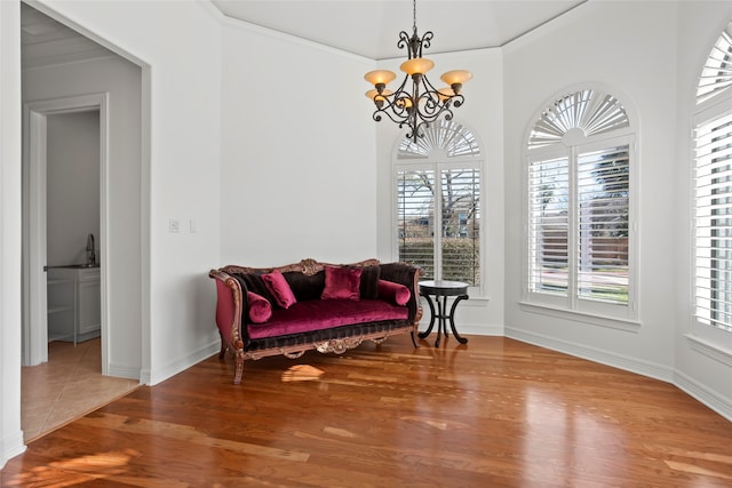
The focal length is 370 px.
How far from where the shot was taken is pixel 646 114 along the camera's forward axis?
3285mm

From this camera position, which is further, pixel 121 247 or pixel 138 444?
pixel 121 247

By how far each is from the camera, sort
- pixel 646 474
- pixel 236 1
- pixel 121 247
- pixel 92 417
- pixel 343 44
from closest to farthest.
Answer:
1. pixel 646 474
2. pixel 92 417
3. pixel 121 247
4. pixel 236 1
5. pixel 343 44

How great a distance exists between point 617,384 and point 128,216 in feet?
14.1

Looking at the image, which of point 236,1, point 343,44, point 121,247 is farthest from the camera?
point 343,44

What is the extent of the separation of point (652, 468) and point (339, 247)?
3.44m

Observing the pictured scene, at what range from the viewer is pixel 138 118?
10.1ft

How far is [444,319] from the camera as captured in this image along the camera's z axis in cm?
429

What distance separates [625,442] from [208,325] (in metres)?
3.53

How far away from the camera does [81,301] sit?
4.09m

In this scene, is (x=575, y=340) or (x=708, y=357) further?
(x=575, y=340)

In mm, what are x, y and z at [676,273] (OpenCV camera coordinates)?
(2616, 251, 3127)

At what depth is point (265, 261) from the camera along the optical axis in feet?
13.8

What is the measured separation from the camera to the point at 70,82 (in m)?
3.28

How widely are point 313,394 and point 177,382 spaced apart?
3.88 ft

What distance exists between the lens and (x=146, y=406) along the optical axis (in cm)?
263

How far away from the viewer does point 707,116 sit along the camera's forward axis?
276 cm

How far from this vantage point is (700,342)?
2789 mm

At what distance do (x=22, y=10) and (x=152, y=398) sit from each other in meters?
3.16

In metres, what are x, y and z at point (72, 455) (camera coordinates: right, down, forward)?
(-1.61, 1.16, 2.04)

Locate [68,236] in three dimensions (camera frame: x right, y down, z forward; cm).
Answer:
(-351, -9, 438)

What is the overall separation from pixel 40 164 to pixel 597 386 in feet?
17.2

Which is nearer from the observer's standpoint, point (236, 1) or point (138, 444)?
point (138, 444)
